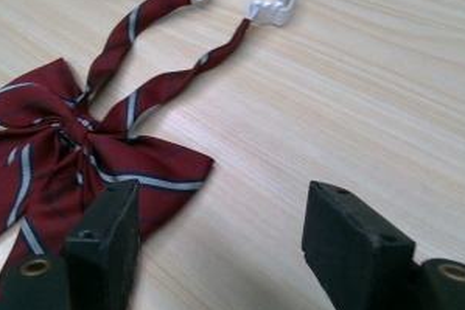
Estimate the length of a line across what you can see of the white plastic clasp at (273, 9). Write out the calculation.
True span ≈ 2.5 cm
Opposite edges: (248, 9), (291, 9)
Span in the image = 291 - 248 = 43 px
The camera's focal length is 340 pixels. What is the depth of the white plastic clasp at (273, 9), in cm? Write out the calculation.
Distance from the camera = focal length × true span / span in the image = 340 × 2.5 / 43 = 19.8 cm
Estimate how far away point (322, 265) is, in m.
0.090
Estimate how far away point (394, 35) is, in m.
0.186
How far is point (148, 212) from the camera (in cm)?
15.3
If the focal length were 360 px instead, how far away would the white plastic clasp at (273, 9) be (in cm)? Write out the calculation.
Distance from the camera = focal length × true span / span in the image = 360 × 2.5 / 43 = 20.9 cm
